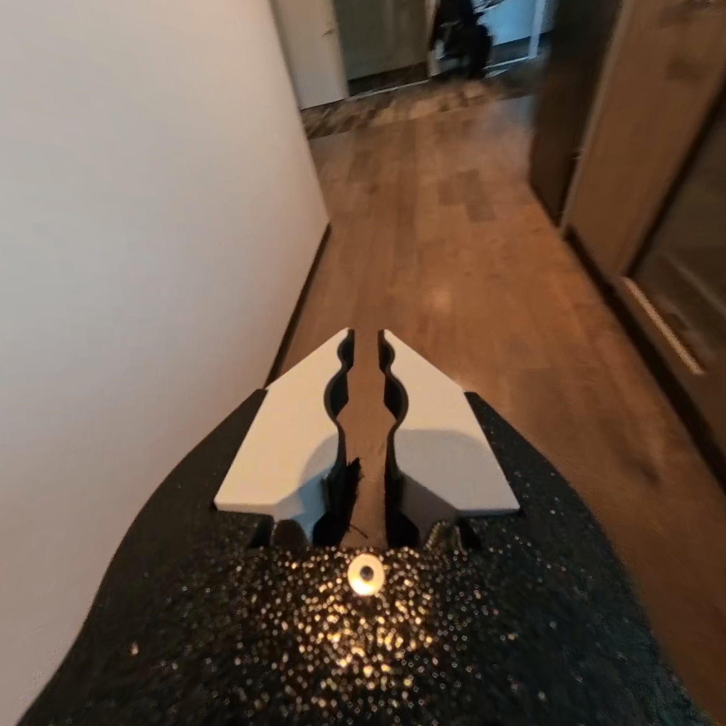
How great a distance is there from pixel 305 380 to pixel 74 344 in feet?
2.530

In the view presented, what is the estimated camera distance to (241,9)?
1255 millimetres

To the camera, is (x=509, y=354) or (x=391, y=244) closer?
(x=509, y=354)

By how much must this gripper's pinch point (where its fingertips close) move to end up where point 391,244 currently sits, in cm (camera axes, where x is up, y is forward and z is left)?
(75.5, 182.8, -18.8)

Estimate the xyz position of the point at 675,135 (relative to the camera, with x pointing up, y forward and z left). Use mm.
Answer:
(671, 900, -924)

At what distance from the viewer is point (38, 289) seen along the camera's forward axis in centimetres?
56.6

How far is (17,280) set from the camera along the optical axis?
53.8cm

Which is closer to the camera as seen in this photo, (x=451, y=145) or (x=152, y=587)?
(x=152, y=587)

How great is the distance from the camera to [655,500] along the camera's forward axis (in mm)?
826

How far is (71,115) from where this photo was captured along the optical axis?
0.631m

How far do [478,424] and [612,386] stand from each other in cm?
128.8

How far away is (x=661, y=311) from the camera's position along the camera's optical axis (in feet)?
3.346

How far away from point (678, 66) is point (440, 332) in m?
1.038

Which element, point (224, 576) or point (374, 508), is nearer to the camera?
point (224, 576)

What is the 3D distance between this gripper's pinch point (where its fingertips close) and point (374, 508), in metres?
0.931

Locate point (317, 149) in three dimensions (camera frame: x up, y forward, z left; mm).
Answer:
(2710, 3860, 577)

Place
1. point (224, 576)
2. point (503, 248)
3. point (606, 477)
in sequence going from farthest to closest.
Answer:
1. point (503, 248)
2. point (606, 477)
3. point (224, 576)

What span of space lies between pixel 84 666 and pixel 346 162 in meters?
3.914

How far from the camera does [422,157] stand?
293.2cm

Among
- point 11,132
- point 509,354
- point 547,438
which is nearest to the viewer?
point 11,132

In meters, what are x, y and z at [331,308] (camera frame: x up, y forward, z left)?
(0.295, 1.655, 0.172)

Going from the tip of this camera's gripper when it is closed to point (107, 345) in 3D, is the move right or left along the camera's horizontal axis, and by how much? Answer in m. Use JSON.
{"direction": "left", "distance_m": 0.573}

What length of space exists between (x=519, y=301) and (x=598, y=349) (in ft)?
1.272

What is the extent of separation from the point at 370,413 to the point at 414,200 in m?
1.895

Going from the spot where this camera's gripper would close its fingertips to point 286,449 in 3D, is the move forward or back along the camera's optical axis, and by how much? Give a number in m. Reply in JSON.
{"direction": "back", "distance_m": 0.076}

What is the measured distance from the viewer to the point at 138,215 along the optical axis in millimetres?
769

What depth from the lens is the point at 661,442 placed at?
915mm
